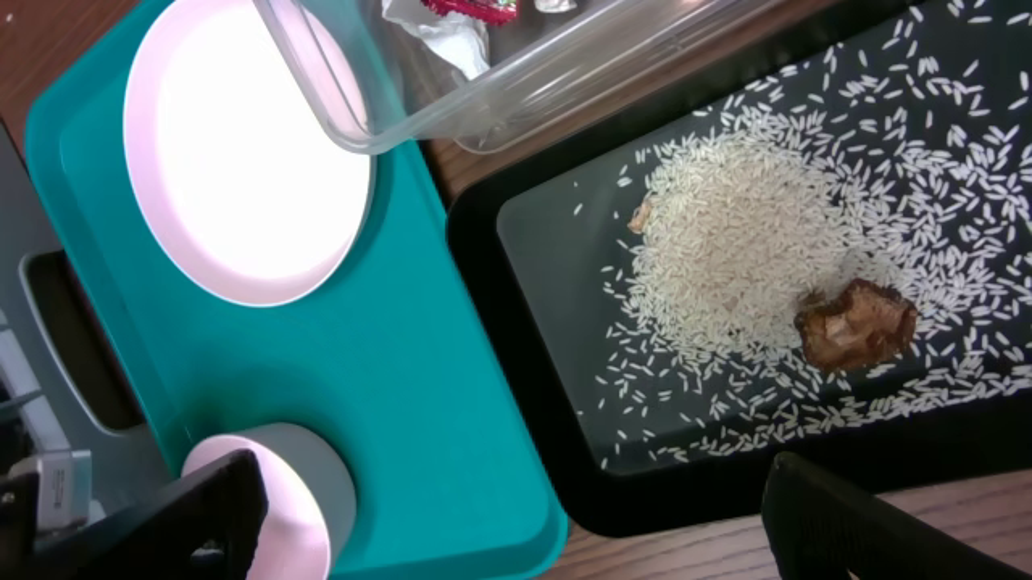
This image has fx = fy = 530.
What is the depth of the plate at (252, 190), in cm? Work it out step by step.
Physical size ≈ 18.3 cm
Opposite edges: (143, 42), (324, 280)
Apparent size = √((324 − 143)² + (280 − 42)²) = 299 px
Distance from the camera = focal length × physical size ÷ apparent size = 530 × 18.3 ÷ 299 = 32.4 cm
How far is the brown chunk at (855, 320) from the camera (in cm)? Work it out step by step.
Physical size ≈ 3.2 cm
Opposite edges: (842, 292), (874, 362)
Apparent size = √((874 − 842)² + (362 − 292)²) = 77 px
Distance from the camera = focal length × physical size ÷ apparent size = 530 × 3.2 ÷ 77 = 22.0 cm
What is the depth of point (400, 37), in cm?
26.9
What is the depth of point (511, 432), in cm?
30.9
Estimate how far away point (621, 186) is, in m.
0.259
